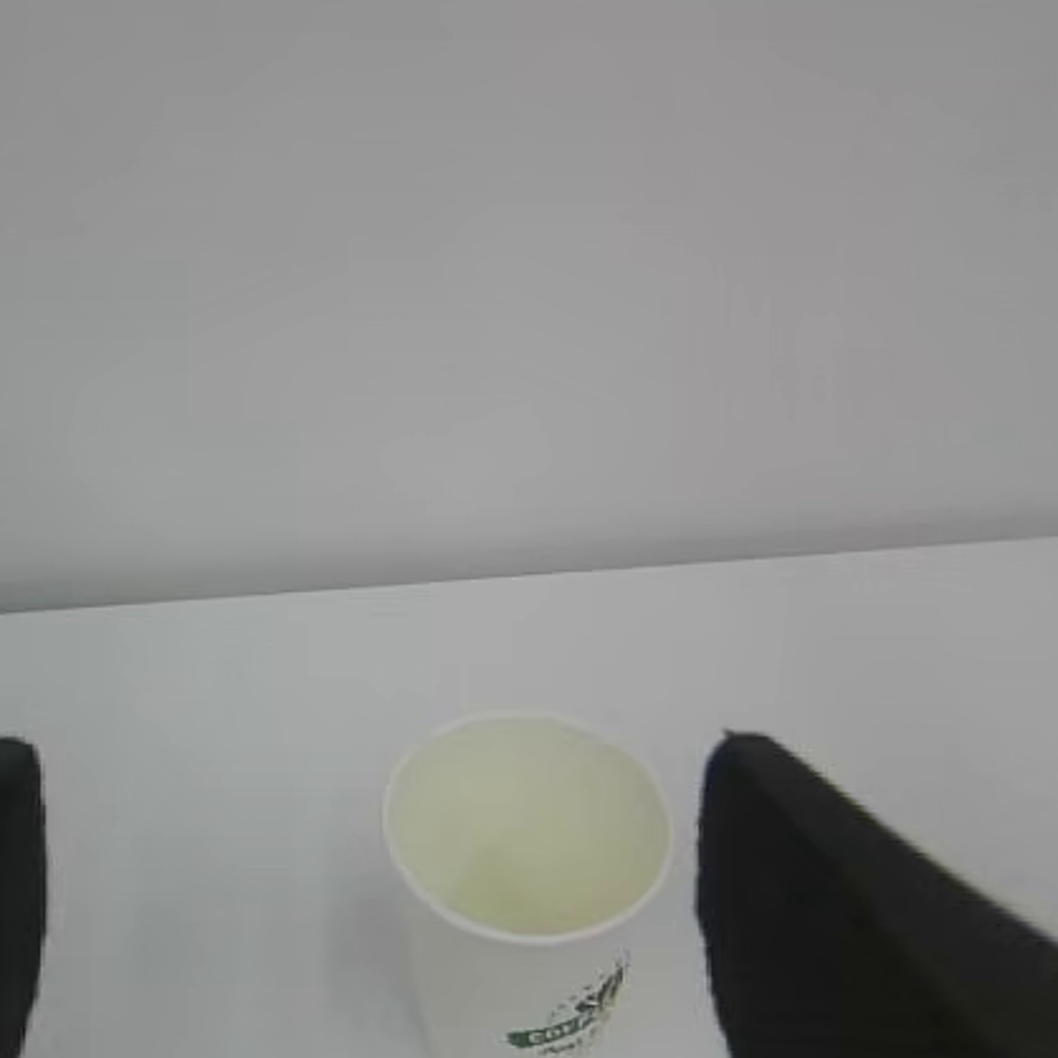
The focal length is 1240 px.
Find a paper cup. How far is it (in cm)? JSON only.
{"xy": [527, 831], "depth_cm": 42.6}
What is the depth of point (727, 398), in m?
0.62
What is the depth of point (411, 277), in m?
0.56
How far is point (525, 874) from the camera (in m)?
0.44
